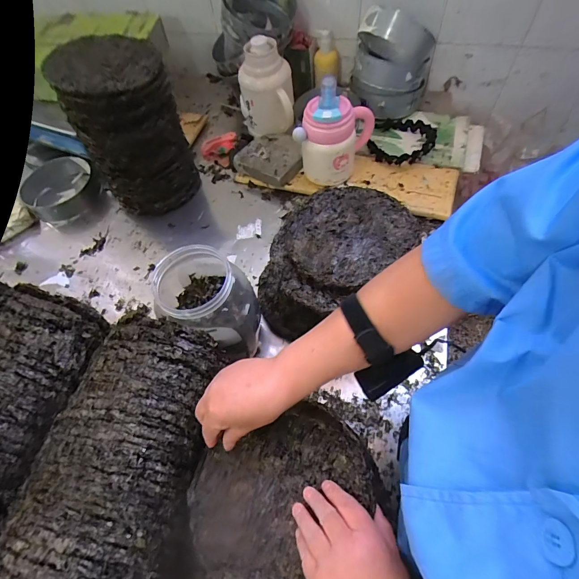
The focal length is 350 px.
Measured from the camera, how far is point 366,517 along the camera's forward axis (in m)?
0.32

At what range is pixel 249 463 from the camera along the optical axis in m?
0.41

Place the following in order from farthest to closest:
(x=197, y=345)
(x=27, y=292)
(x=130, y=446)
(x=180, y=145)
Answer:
(x=180, y=145) → (x=27, y=292) → (x=197, y=345) → (x=130, y=446)

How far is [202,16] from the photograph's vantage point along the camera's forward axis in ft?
2.94

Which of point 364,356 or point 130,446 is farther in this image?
point 130,446

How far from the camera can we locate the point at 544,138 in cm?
100.9

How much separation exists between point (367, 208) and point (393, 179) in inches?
10.97

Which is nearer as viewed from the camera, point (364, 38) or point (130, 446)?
point (130, 446)

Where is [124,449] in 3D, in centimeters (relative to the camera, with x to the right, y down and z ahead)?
(-18.1, 17.6, 38.6)

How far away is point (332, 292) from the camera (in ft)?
1.65

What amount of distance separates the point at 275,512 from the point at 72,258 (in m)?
0.69

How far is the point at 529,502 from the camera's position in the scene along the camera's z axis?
20.1cm

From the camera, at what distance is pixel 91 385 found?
0.43 metres

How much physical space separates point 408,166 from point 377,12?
326 millimetres

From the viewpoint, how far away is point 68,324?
49.2 centimetres

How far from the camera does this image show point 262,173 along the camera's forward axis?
80.8 centimetres

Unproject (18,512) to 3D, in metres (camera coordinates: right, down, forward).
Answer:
(-0.290, 0.238, 0.376)

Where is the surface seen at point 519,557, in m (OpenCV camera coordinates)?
(0.125, 0.146, 0.191)

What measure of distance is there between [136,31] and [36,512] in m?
0.97

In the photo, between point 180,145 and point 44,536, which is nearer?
point 44,536

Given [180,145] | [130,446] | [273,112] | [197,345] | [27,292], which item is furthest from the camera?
[273,112]

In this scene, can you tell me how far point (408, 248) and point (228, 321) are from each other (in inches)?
11.27

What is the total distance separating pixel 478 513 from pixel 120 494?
342mm
